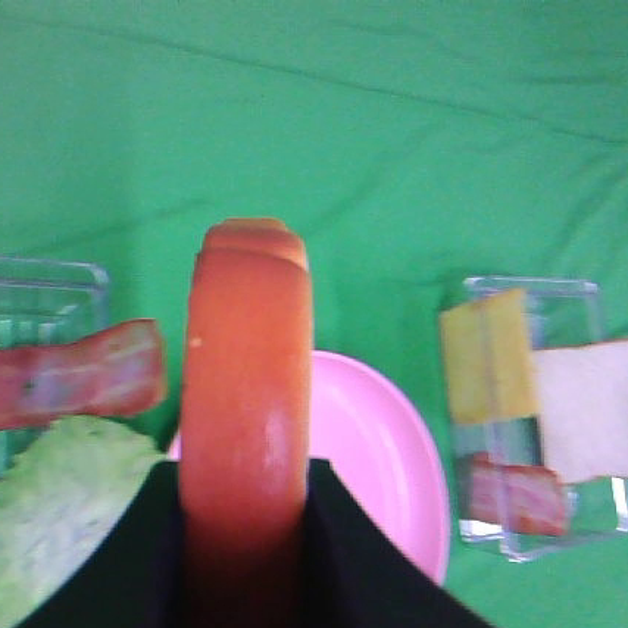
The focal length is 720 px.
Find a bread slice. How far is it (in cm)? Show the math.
Position in the image: (622, 403)
Edge pixels: (620, 340), (626, 477)
Size in pixels = √((626 - 620)² + (477 - 340)²) = 137 px
Physical size ≈ 10.0 cm
Depth = focal length · physical size / size in pixels = 720 · 10.0 / 137 = 52.6 cm
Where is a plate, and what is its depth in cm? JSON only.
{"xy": [366, 427], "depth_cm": 48.1}
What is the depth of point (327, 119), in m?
0.537
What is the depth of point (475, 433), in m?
0.526
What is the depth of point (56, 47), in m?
0.440
